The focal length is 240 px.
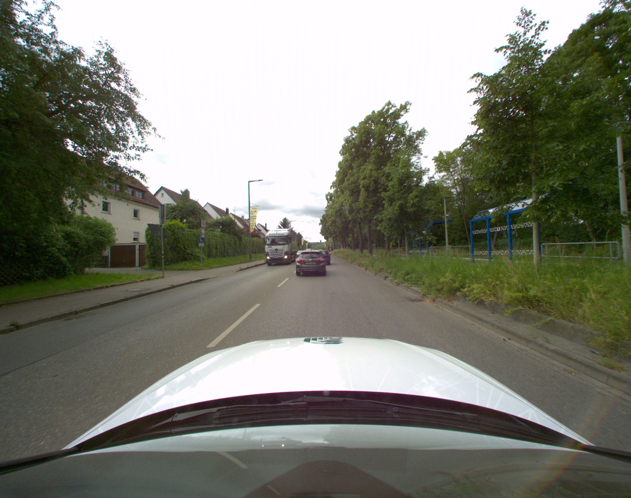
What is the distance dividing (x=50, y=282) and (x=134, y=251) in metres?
14.6

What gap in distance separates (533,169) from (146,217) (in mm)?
37140

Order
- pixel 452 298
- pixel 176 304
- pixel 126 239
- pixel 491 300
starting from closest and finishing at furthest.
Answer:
pixel 491 300 → pixel 452 298 → pixel 176 304 → pixel 126 239

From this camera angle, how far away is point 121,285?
10792mm

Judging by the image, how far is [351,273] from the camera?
14666 millimetres

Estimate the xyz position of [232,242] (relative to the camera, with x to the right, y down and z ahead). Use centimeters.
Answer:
(-1123, -66, 3027)

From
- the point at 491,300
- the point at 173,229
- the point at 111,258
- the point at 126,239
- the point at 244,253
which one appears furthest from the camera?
the point at 244,253

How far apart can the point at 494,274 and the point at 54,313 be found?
1105 cm

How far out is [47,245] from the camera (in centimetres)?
1051

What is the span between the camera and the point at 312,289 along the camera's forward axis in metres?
9.00

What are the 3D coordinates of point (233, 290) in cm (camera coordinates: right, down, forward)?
(-345, 169, 938)

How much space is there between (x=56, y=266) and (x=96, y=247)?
263cm

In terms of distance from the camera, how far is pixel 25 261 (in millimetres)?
10008

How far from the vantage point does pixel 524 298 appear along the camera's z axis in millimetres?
4385

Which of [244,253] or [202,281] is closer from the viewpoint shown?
[202,281]

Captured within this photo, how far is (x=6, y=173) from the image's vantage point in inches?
282

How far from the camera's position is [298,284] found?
1054 centimetres

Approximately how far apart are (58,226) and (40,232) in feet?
3.90

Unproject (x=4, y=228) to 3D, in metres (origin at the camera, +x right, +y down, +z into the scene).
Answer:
(-12.68, -0.74, 9.49)

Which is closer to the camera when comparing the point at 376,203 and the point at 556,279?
the point at 556,279

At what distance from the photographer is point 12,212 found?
8.64m

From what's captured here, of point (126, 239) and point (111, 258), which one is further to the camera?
point (126, 239)

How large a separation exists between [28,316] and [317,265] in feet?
33.6
